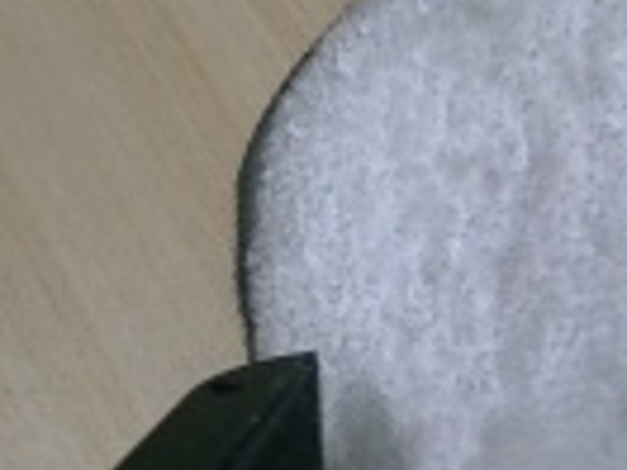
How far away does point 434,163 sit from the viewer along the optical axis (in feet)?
0.345

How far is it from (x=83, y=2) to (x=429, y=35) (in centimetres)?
7.5

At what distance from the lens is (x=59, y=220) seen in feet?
0.501

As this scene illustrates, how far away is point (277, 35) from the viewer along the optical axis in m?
0.158

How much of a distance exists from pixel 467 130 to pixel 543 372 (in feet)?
0.090

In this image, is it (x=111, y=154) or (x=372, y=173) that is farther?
(x=111, y=154)

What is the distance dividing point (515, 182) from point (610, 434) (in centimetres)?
2.7

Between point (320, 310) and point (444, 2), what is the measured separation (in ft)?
0.120

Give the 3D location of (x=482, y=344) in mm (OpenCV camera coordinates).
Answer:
(16, 10, 95)

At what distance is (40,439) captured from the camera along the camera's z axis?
0.452 ft

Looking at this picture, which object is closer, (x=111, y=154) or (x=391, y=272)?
(x=391, y=272)

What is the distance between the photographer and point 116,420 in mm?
136

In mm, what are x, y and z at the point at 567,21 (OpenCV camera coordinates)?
(25, -22, 103)

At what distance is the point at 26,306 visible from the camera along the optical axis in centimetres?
14.8

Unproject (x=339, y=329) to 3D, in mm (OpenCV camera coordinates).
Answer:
(3, 9, 102)

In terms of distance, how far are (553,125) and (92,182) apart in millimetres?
76

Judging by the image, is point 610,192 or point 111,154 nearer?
point 610,192

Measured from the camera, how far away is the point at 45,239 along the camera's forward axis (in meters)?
0.152

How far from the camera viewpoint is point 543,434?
0.088 m

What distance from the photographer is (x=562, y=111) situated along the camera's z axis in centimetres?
10.0
